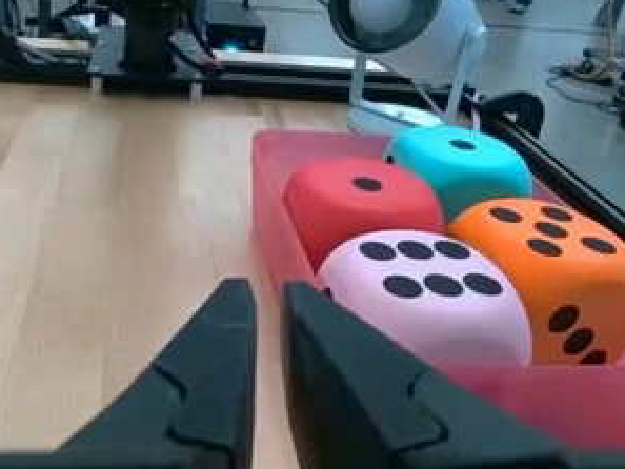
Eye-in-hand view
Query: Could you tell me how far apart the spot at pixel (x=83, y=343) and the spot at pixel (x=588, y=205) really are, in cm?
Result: 43.0 centimeters
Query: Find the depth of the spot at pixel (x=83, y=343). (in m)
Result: 0.356 meters
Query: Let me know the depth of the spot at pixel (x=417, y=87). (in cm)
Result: 77.7 centimeters
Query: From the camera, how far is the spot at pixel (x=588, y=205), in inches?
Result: 23.6 inches
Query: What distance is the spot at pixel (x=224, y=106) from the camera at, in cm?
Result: 71.9 centimeters
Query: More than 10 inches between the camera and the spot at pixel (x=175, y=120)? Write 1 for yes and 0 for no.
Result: 1
